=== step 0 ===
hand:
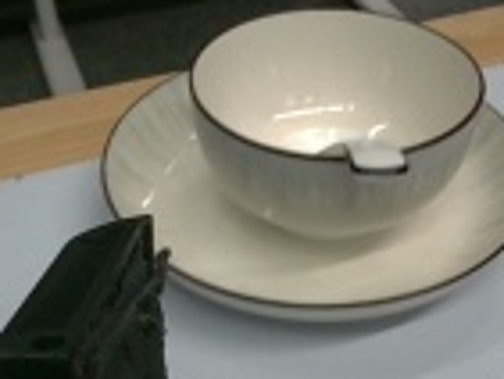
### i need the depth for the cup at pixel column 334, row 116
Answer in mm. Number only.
354

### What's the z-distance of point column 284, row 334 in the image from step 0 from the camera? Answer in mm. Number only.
297

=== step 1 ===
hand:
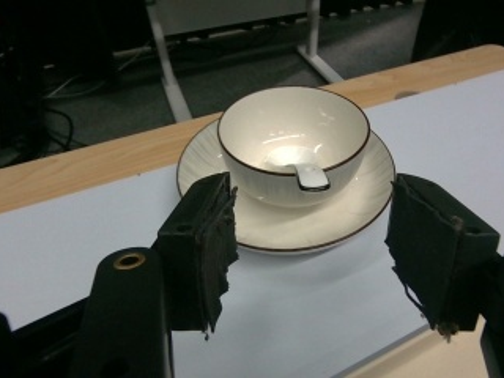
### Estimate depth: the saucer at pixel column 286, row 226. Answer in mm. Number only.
270

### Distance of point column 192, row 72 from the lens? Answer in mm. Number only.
1808

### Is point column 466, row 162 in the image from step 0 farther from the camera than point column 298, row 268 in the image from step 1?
Yes.

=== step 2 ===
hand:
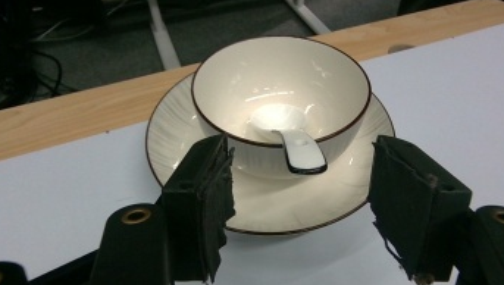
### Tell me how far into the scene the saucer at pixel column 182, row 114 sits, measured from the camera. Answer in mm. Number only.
260

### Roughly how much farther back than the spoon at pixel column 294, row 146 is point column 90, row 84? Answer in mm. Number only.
1244

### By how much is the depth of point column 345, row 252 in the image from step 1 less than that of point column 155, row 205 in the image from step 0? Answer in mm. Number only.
79

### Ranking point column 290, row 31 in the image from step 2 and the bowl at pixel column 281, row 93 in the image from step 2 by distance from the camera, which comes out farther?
point column 290, row 31 in the image from step 2

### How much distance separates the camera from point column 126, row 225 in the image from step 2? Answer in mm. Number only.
68

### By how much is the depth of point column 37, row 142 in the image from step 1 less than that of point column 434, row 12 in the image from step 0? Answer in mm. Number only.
387

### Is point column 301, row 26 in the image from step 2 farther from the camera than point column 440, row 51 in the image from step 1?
Yes.

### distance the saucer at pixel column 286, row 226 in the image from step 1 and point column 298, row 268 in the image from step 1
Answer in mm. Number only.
36

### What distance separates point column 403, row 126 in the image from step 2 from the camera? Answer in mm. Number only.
274

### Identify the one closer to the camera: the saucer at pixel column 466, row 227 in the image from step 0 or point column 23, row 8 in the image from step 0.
saucer at pixel column 466, row 227 in the image from step 0

